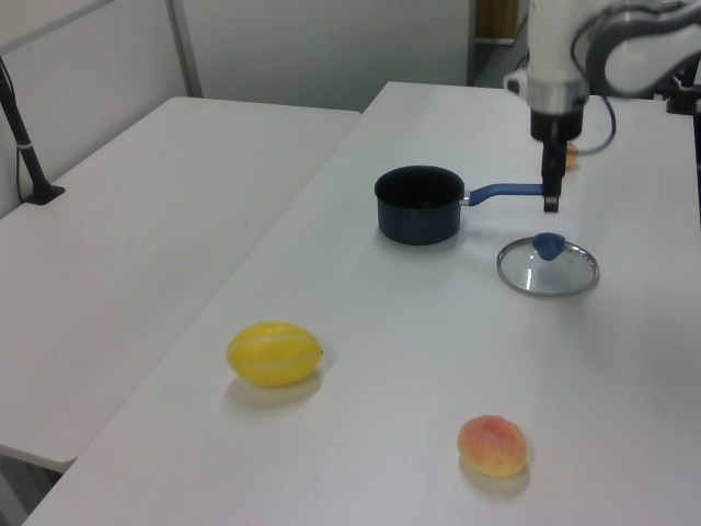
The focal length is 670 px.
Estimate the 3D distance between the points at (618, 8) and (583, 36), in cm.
5.7
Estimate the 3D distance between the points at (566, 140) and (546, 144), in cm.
3.0
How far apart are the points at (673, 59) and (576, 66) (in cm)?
14.4
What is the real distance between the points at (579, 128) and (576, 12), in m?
0.182
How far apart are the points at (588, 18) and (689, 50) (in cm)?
14.4
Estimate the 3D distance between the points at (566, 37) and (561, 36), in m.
0.007
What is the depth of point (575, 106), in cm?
94.6
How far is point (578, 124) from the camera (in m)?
0.978
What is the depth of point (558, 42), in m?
0.886
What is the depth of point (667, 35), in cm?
77.8
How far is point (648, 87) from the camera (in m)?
0.816
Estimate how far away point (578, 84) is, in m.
0.926
